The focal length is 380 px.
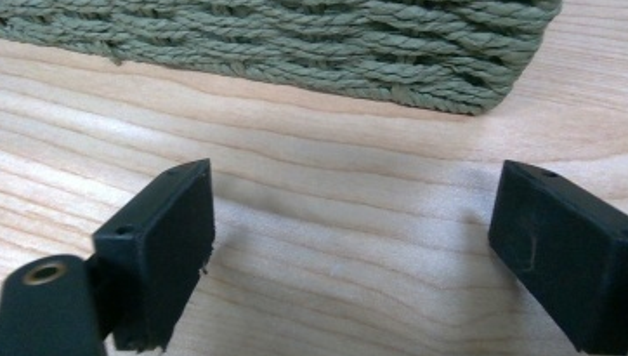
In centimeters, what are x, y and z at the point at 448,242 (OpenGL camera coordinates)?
(3.7, -1.7, -10.3)

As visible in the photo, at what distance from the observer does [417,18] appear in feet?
0.309

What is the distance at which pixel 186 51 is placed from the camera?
12.7 cm

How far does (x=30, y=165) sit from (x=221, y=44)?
0.242 feet

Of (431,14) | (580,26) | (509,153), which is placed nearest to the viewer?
(431,14)

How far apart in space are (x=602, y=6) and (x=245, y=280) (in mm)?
163

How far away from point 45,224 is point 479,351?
0.409 ft

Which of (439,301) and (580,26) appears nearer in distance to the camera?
(439,301)

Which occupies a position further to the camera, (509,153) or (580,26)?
(580,26)

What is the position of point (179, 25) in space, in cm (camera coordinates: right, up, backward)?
(-4.2, 4.8, -11.7)

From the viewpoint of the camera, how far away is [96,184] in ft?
0.385

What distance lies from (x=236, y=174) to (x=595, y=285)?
9.1 centimetres

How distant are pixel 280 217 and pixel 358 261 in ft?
0.083

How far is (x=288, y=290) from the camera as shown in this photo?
100 mm

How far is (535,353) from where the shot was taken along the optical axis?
0.297ft

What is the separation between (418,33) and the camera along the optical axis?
99 mm

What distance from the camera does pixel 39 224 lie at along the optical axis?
113 mm

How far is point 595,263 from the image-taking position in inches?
2.41

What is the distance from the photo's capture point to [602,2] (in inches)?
5.56

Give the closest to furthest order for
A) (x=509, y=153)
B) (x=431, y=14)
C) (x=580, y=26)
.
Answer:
(x=431, y=14)
(x=509, y=153)
(x=580, y=26)

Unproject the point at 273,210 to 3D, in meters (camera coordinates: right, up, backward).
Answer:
(-0.012, -0.010, -0.110)

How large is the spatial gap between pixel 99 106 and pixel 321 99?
7.8cm

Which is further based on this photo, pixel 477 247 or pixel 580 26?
pixel 580 26
